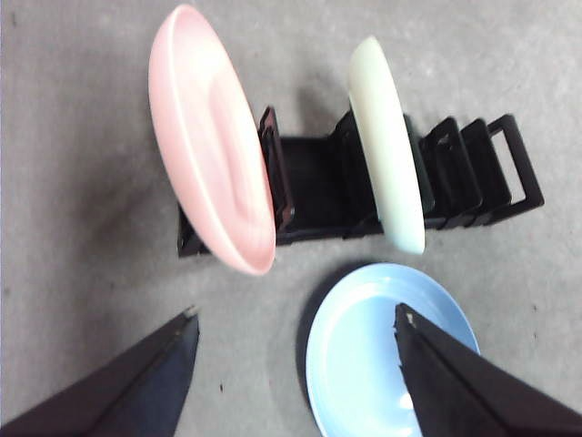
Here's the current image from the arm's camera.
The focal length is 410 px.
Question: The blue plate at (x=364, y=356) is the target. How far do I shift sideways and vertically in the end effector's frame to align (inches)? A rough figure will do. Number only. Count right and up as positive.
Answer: [2, -8]

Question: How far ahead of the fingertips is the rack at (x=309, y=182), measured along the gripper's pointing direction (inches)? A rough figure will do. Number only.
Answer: 13

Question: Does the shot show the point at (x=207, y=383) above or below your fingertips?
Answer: Below.

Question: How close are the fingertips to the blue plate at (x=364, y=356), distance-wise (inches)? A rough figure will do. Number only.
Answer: 12

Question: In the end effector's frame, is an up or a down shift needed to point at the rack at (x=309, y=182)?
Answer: down

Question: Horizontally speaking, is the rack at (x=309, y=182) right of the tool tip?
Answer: Yes.

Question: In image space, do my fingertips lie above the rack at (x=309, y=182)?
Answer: No.

